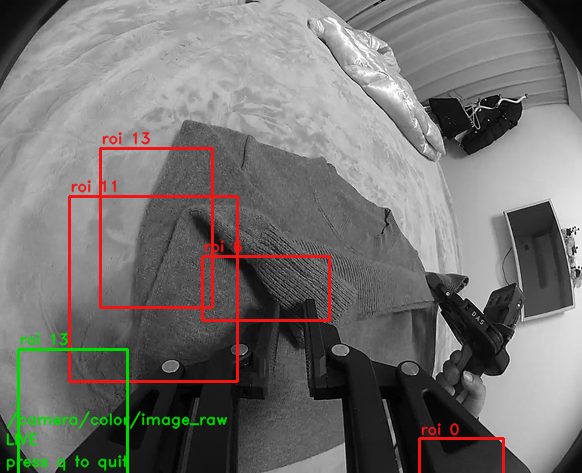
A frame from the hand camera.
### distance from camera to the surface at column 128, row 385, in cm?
8.6

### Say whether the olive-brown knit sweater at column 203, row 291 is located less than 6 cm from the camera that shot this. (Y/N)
N

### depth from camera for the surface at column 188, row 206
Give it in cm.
12.5

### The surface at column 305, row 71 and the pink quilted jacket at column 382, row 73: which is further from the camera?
pink quilted jacket at column 382, row 73

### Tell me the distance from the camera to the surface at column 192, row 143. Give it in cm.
13.3

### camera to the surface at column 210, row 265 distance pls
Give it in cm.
12.2

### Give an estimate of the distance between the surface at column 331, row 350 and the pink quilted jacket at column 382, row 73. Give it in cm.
65.7

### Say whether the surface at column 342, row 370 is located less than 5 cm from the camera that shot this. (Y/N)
N

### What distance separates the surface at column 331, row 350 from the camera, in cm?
7.6

